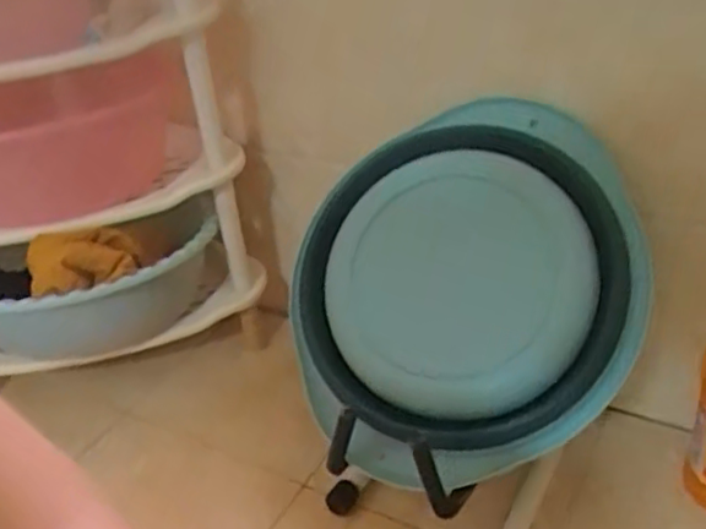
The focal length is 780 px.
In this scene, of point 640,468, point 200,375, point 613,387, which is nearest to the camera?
point 613,387

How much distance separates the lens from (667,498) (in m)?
0.858

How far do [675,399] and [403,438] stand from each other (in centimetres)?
37.1

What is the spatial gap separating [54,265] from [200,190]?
0.677 ft

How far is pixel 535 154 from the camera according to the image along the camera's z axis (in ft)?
2.577

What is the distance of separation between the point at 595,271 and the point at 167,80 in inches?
23.06

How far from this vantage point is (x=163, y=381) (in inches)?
44.76

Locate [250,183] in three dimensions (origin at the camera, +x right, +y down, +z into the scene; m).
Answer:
(-0.147, -0.117, 1.125)

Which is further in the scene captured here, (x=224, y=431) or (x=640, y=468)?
(x=224, y=431)

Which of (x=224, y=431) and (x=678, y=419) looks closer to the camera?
(x=678, y=419)

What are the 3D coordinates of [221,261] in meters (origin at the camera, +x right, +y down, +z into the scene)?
(-0.201, -0.005, 1.195)

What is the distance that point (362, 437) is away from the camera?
2.600 feet

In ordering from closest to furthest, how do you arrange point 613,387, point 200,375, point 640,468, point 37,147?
point 613,387 < point 640,468 < point 37,147 < point 200,375

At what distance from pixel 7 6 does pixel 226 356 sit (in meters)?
0.545

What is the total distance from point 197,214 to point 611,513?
2.038 feet

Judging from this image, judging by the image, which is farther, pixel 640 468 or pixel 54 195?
pixel 54 195

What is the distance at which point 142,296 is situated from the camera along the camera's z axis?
96.3 cm

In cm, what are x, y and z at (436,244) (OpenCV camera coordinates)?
(9.3, -2.2, 85.9)

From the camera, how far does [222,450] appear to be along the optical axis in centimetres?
103.1

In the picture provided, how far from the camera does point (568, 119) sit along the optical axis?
815 mm

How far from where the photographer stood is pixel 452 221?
846 millimetres

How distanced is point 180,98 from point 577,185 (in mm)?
526

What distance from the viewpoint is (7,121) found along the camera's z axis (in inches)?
40.96
